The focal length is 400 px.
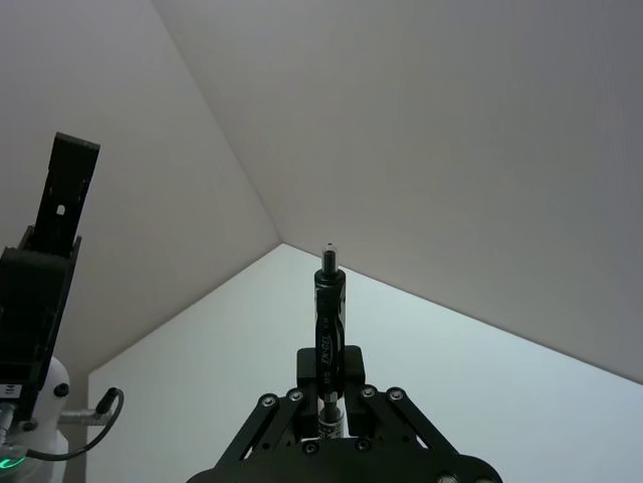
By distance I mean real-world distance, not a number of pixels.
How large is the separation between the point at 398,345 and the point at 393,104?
0.300m

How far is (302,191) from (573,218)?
45.1cm

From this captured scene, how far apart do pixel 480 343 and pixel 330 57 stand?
1.153 ft

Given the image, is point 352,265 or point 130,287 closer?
point 352,265

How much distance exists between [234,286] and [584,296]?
2.229ft

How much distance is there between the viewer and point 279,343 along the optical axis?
63.2cm

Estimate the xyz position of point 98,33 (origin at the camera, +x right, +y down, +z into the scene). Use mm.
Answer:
(-387, -364, 686)

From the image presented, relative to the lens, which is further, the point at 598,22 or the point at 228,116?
the point at 228,116

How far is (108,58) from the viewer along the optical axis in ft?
2.298

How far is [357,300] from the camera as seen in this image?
0.621 metres

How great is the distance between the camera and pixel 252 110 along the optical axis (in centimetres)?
63.4

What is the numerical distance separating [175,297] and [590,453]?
796 mm

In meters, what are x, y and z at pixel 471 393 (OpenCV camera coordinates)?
(0.158, 0.158, 0.409)

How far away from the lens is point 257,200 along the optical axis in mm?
935

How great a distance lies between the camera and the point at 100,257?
0.793 m

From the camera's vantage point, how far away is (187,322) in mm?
852

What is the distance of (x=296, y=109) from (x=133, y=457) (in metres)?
0.563

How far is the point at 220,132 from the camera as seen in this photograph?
84.0 cm

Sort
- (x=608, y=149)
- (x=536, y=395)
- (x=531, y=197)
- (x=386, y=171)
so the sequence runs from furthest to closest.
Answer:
1. (x=386, y=171)
2. (x=536, y=395)
3. (x=531, y=197)
4. (x=608, y=149)

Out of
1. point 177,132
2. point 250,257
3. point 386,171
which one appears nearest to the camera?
point 386,171

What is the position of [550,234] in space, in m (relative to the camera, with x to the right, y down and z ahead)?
(0.184, -0.006, 0.314)

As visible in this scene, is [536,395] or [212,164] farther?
[212,164]

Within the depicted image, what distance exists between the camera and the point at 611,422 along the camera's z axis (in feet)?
1.065
